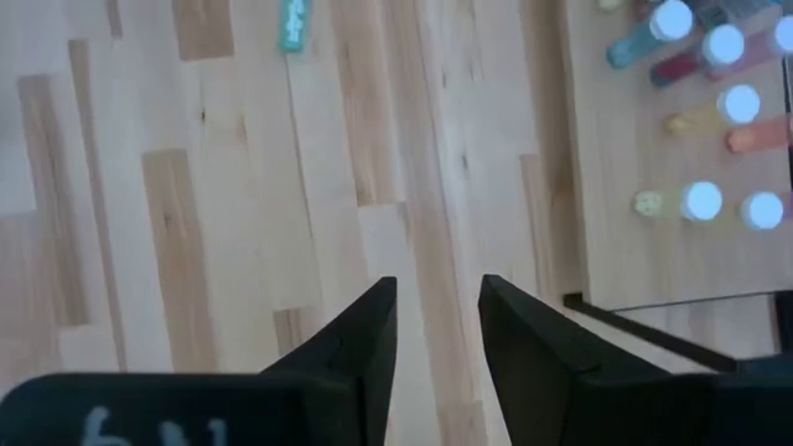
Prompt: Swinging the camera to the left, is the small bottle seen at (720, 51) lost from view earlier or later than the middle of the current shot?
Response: earlier

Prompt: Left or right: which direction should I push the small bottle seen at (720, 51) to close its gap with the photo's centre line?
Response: left

